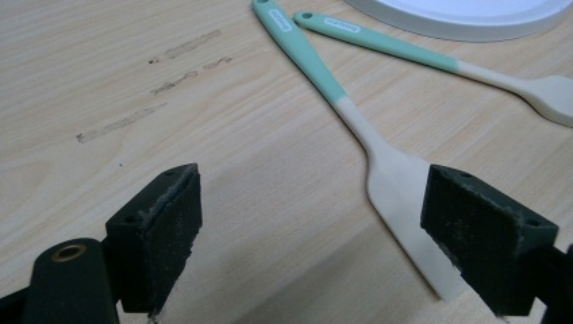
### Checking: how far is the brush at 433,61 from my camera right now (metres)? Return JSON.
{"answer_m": 0.180}

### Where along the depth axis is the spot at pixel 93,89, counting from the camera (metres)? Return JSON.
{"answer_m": 0.169}

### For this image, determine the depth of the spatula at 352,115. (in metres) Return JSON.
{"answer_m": 0.160}

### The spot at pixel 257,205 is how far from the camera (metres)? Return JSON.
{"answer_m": 0.138}

